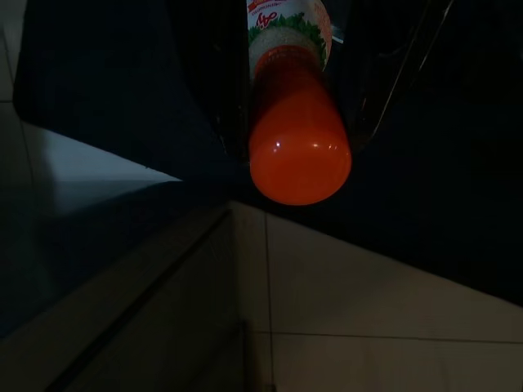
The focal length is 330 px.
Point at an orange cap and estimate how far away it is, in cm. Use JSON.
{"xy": [298, 144], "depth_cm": 7.2}
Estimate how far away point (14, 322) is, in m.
0.21
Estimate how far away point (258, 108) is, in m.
0.08
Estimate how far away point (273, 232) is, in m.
0.80
